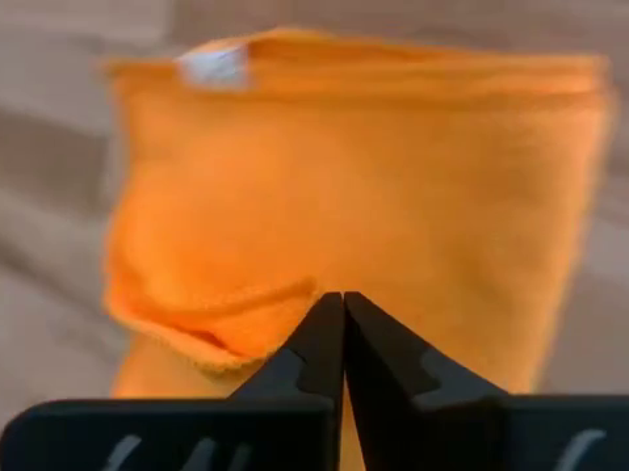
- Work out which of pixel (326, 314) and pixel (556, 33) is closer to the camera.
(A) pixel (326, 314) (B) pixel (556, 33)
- (A)
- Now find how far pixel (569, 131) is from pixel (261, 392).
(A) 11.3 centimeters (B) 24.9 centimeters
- (A)
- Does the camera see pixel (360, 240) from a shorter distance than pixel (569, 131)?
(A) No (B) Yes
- (A)
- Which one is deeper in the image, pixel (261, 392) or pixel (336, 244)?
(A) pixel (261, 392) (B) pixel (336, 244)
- (B)
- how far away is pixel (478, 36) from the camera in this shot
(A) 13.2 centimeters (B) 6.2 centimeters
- (A)
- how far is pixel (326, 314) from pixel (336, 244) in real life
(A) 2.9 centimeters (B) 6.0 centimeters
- (B)
